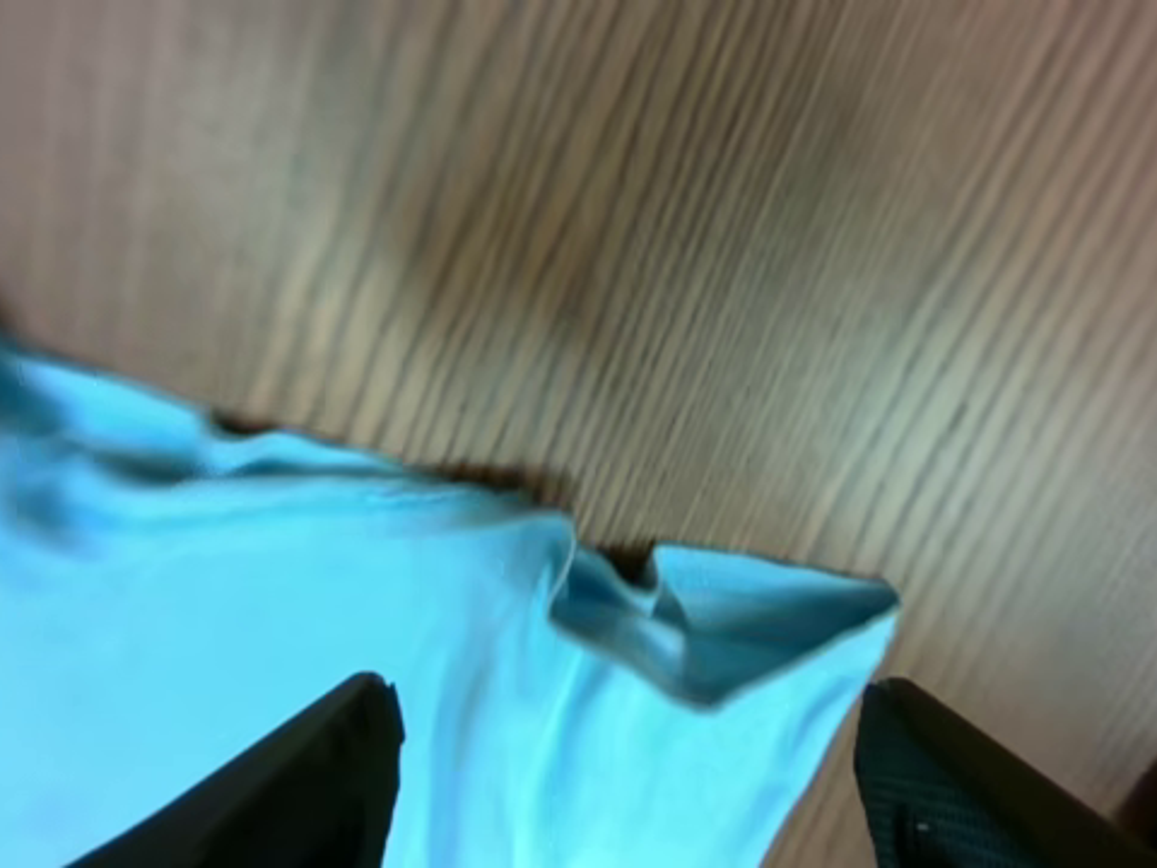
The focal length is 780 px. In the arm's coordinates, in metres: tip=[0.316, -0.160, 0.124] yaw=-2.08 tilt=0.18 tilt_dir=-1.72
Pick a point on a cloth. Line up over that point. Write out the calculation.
Cloth: pixel (143, 575)
Spot straight below the gripper: (548, 391)
Error right in the picture ≈ -0.115 m
Error up in the picture ≈ -0.048 m
Picture right, in the arm's axes = (cos(yaw), sin(yaw)) = (cos(-2.08), sin(-2.08)) = (-0.487, -0.873)
Picture up, in the arm's axes = (-sin(yaw), cos(yaw)) = (0.873, -0.487)
Move = error right × picture right + error up × picture up = -0.115 × (-0.487, -0.873) + (-0.048) × (0.873, -0.487) = (0.014, 0.124) m
Goal = tip + move = (0.316, -0.160) + (0.014, 0.124) = (0.330, -0.036) m
Distance to move = √(0.014² + 0.124²) = 0.125 m
Already lined up (within 0.02 m)? 0.125 ≥ 0.02, so no
